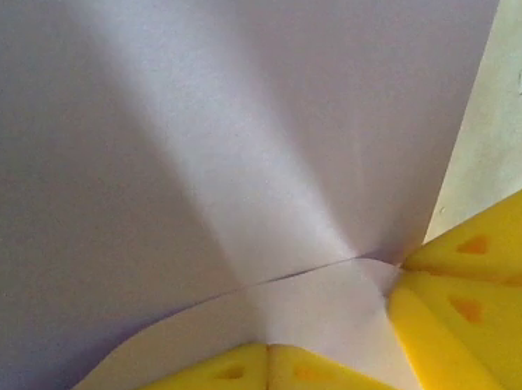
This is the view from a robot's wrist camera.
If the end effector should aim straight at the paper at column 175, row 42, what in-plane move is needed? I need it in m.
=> left by 0.010, up by 0.058
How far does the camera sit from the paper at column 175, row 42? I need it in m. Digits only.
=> 0.061
